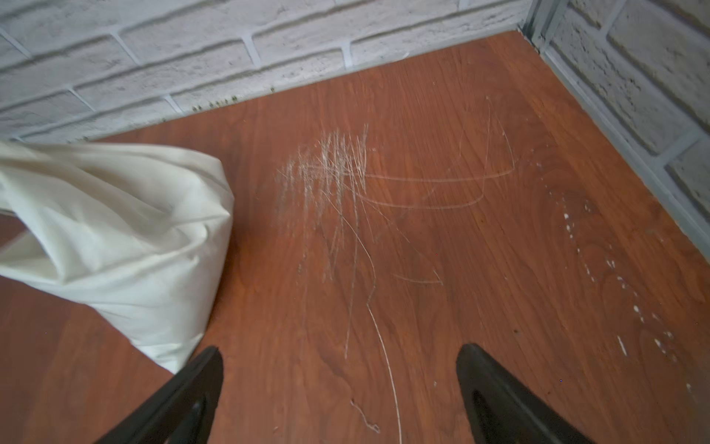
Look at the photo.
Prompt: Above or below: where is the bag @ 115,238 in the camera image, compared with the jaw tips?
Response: above

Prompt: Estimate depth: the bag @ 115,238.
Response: 18.3 cm

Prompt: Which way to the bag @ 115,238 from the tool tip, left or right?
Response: left

